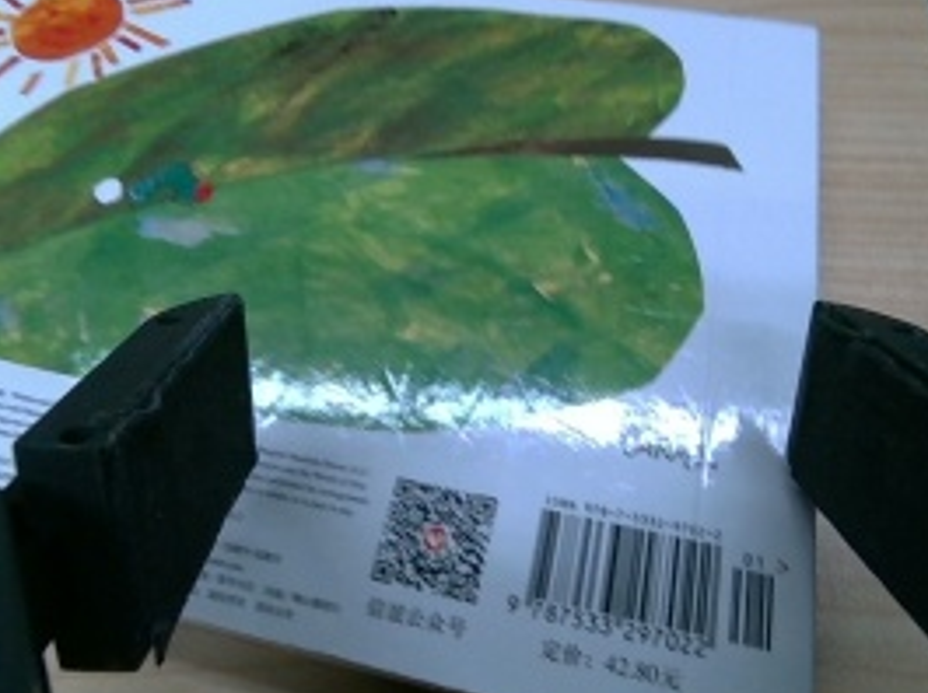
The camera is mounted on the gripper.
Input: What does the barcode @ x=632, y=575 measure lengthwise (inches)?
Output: I make the barcode @ x=632, y=575 about 0.9 in.
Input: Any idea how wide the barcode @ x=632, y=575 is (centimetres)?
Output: About 1.1 cm, judging by the image.
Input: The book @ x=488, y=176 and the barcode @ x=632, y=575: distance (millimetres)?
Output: Roughly 71 mm.
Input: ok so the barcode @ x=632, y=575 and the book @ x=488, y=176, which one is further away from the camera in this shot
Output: Probably the book.
